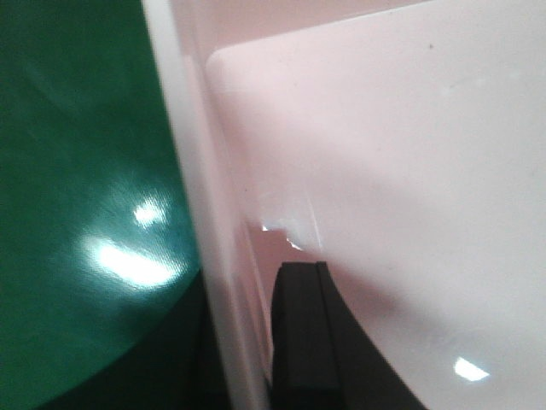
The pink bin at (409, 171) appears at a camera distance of 185 mm.
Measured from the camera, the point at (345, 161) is 179 mm away.
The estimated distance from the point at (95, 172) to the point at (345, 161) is 114 mm.
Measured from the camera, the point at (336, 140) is 179 mm away.
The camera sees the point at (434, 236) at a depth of 178 mm.
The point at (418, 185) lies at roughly 185 mm from the camera.
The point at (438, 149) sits 190 mm from the camera.
